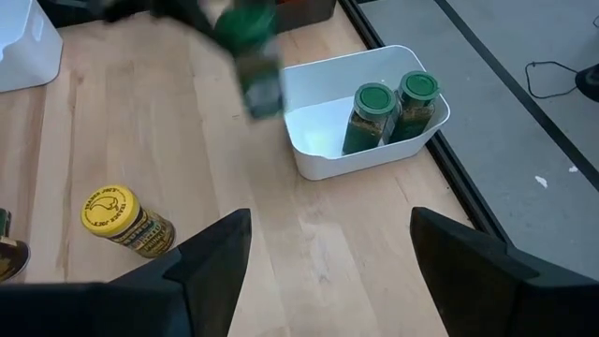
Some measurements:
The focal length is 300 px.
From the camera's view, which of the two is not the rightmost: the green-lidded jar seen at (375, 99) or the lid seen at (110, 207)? the lid
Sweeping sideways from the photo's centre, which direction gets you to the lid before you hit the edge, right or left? left
